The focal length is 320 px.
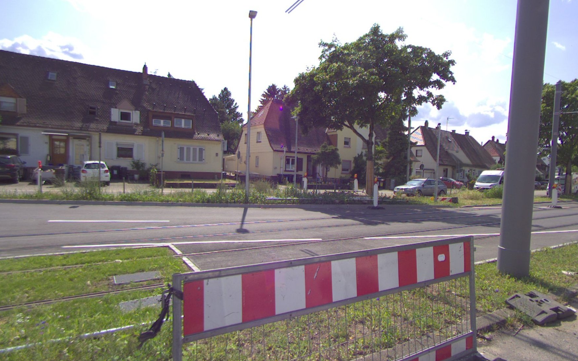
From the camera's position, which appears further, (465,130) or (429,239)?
(465,130)

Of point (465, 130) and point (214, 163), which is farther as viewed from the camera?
point (465, 130)

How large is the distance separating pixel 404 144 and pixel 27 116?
3287 centimetres

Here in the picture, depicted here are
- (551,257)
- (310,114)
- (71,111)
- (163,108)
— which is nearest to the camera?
(551,257)

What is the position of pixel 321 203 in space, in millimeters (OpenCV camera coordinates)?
(1601, 1098, 15996)

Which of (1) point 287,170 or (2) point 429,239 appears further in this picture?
(1) point 287,170

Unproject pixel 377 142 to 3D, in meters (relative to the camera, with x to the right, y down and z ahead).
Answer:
(9.96, -4.16, 36.90)

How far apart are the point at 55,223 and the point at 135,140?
1970 cm

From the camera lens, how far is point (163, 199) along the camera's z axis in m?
13.9

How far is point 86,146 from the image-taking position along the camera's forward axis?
2456 centimetres

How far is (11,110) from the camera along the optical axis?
74.7 ft

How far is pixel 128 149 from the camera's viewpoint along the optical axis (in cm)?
3031

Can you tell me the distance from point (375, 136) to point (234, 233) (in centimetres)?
3818

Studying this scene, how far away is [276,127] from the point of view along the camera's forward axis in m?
34.7

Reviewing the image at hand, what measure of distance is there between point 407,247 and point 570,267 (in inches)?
108

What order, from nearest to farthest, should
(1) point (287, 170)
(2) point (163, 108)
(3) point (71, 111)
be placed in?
(3) point (71, 111)
(2) point (163, 108)
(1) point (287, 170)

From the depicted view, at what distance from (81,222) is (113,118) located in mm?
20298

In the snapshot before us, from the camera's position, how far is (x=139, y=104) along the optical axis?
91.8ft

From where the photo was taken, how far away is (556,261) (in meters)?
6.14

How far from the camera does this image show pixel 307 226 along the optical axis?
972 cm

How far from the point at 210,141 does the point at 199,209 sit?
18.2 m

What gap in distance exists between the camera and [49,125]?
23.2 meters

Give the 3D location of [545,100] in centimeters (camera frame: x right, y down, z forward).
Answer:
(2749, -822, 3531)
